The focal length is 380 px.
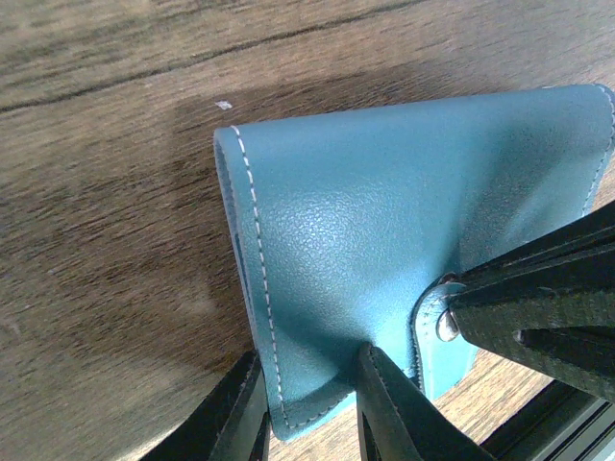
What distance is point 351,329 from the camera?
87 millimetres

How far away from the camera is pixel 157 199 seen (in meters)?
0.074

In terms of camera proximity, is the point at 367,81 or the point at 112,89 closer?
the point at 112,89

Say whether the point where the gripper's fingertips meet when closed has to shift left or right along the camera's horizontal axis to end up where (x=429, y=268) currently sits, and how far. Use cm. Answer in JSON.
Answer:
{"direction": "right", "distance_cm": 2.8}

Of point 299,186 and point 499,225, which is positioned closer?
point 299,186

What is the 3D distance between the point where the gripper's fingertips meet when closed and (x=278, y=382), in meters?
0.015

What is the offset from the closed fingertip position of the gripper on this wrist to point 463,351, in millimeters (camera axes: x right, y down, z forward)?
(45, 0, 16)

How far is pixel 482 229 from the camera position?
0.314ft

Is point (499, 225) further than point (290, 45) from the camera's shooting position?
Yes

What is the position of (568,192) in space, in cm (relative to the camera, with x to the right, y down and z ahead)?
(7.3, -1.2, 10.6)

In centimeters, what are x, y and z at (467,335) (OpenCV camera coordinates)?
(4.2, 2.7, 10.1)

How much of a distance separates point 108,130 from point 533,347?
4.07 inches

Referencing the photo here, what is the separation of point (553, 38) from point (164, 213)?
0.123 meters

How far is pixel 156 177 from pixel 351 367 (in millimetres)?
62

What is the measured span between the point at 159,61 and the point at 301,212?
0.037 metres

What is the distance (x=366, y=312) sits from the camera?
0.087 metres

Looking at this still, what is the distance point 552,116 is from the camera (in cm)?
9.3

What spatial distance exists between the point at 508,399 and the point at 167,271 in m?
0.164

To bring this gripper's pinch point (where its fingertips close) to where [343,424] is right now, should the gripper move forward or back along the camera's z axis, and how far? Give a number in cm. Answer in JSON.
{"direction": "forward", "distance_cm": 2.5}

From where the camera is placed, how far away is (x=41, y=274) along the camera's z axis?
0.224ft

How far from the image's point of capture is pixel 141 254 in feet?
0.248

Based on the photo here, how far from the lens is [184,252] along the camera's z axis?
0.080m

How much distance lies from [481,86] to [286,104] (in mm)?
60

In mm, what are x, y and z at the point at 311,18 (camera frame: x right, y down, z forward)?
(0, -45, 78)

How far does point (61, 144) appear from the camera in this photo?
64mm
